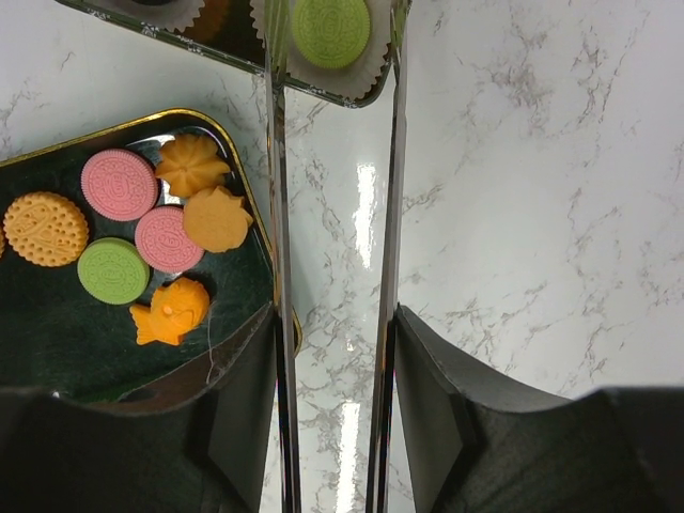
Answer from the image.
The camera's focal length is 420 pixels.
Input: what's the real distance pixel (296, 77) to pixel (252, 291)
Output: 14.3 cm
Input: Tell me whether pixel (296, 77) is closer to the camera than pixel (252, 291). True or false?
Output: true
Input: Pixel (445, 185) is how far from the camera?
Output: 27.8 cm
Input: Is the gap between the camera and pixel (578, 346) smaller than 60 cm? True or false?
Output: true
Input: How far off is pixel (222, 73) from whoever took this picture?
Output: 24.8 cm
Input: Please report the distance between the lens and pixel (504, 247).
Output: 29.5 cm
